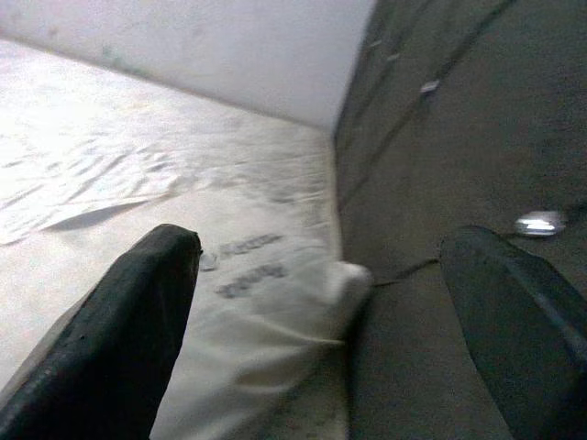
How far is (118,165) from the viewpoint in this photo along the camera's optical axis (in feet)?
2.49

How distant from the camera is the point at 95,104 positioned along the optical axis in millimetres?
972

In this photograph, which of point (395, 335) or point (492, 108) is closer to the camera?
point (492, 108)

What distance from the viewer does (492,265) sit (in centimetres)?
8.0

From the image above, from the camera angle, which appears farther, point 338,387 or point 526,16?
point 338,387

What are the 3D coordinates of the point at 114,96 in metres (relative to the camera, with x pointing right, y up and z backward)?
(-0.507, 0.345, -1.050)

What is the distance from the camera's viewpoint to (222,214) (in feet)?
1.42

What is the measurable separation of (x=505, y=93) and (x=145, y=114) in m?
0.93

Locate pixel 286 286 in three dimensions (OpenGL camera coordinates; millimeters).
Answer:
(-7, -71, -384)

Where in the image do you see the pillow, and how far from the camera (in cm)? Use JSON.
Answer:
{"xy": [267, 302], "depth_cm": 35.8}

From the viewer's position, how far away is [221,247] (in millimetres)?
380

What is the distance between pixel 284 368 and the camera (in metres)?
0.34

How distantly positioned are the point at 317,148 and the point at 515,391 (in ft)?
3.41

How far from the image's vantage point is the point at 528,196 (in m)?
0.23

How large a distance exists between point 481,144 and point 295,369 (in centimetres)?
25.7

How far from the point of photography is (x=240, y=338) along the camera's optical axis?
1.049 feet

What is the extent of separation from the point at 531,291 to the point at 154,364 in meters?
0.07

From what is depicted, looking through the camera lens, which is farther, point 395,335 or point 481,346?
point 395,335
